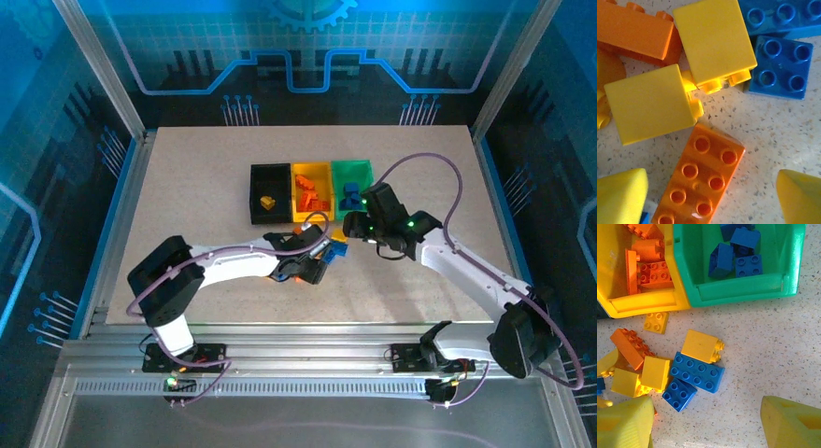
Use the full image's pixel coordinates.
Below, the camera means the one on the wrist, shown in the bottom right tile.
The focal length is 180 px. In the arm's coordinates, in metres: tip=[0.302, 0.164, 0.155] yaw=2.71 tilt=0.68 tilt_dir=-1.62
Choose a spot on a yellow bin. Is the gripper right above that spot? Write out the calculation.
Yellow bin: at (598, 266)
Going straight down, the gripper lands at: (739, 383)
Error right in the picture ≈ -0.163 m
Error up in the picture ≈ 0.148 m
Picture right, in the arm's axes = (cos(yaw), sin(yaw)) = (cos(2.71), sin(2.71)) = (-0.908, 0.418)
Picture up, in the arm's axes = (-sin(yaw), cos(yaw)) = (-0.418, -0.908)
Move = error right × picture right + error up × picture up = -0.163 × (-0.908, 0.418) + 0.148 × (-0.418, -0.908) = (0.086, -0.203) m
Goal = tip + move = (0.302, 0.164) + (0.086, -0.203) = (0.388, -0.039) m
Distance to move = √(0.086² + (-0.203)²) = 0.220 m
Lined up (within 0.02 m)? 0.220 ≥ 0.02, so no
